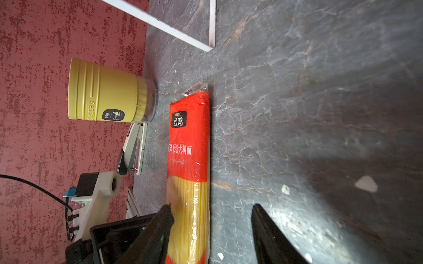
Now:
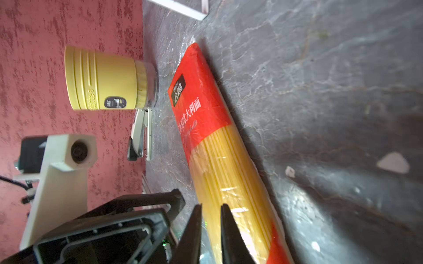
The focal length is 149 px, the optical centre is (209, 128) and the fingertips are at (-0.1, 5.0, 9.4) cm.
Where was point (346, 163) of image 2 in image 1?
[331, 183]
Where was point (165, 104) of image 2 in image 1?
[163, 119]
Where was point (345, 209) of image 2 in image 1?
[331, 222]
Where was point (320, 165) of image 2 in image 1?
[311, 184]
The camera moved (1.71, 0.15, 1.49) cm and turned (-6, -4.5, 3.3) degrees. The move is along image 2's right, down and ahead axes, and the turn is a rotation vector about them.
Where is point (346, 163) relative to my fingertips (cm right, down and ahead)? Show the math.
Match in image 1: (331, 183)
Lens distortion: small
Corrected for the turn = (331, 183) rotated by (6, 4.5, -3.3) degrees = (350, 161)
Disparity in x = 350 - 346 = 4 px, too small to triangulate
Estimated depth ≈ 8.0 cm
Right of the camera = (x - centre x) × depth / focal length = (346 - 209) × 8.0 / 149 = 7.4 cm
Down from the camera = (y - centre y) × depth / focal length = (163 - 128) × 8.0 / 149 = 1.9 cm
From the fingertips = (right, down, depth) - fingertips = (7.4, 1.9, 8.0) - (-0.1, 5.0, 9.4) = (7.5, -3.1, -1.4) cm
Would closing now pinch that exact spot? no
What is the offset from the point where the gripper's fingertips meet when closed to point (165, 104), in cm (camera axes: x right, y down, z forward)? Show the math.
Match in image 1: (163, 119)
Lens distortion: small
Corrected for the turn = (163, 119) rotated by (6, 4.5, -3.3) degrees = (174, 106)
Disparity in x = 174 - 165 = 9 px, too small to triangulate
Estimated depth ≈ 31.0 cm
Right of the camera ≈ -9.1 cm
Down from the camera ≈ -4.7 cm
From the fingertips = (right, down, depth) - fingertips = (-9.1, -4.7, 31.0) - (-0.1, 5.0, 9.4) = (-9.0, -9.7, 21.6) cm
Would closing now pinch that exact spot? no
